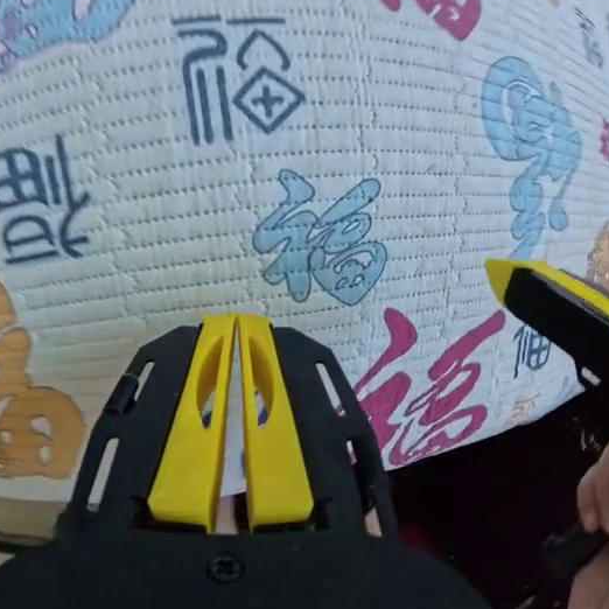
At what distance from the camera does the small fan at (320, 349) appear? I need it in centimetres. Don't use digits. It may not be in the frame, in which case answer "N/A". N/A
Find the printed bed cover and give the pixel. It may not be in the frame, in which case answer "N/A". (160, 124)
